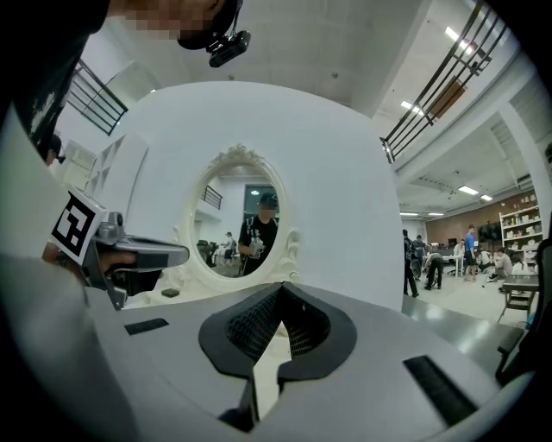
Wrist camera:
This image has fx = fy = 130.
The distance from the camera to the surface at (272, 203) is 59.2 cm.
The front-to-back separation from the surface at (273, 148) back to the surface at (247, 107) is 9.6 cm.
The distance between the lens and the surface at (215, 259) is 56.1 cm.
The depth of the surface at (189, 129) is 71.1 cm.
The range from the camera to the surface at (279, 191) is 57.1 cm.
